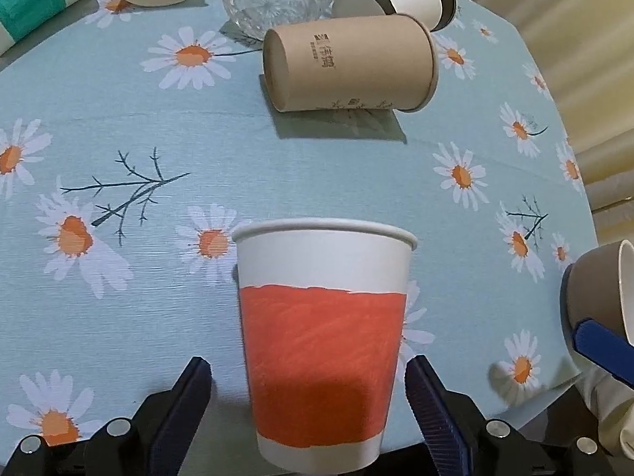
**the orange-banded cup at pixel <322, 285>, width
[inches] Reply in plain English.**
A gripper closing on the orange-banded cup at pixel <322, 285> needs an opening of about 2.3 inches.

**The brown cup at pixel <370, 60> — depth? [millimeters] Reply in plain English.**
From the viewpoint of this photo, the brown cup at pixel <370, 60> is 148 millimeters away.

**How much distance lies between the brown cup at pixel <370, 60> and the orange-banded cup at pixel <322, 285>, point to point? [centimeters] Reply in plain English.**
The distance from the brown cup at pixel <370, 60> to the orange-banded cup at pixel <322, 285> is 12.7 centimeters.

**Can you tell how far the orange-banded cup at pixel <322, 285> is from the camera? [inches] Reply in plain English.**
The orange-banded cup at pixel <322, 285> is at a depth of 4.2 inches.

